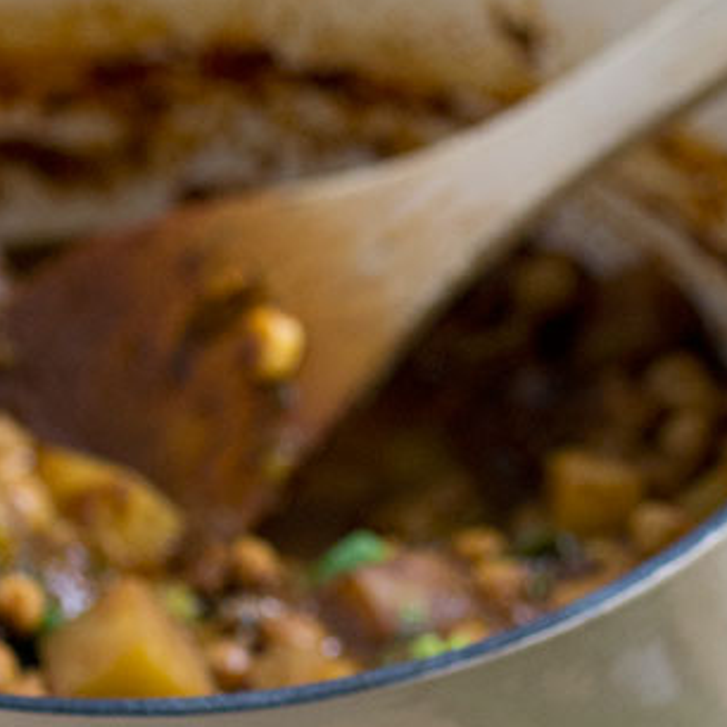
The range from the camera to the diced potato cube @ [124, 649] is 76.0 cm.
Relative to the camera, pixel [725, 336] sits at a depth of 91.1 cm.
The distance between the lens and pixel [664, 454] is 86.8 cm.
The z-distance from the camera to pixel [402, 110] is 95.2 cm.
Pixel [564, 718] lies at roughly 68.7 cm from the camera.
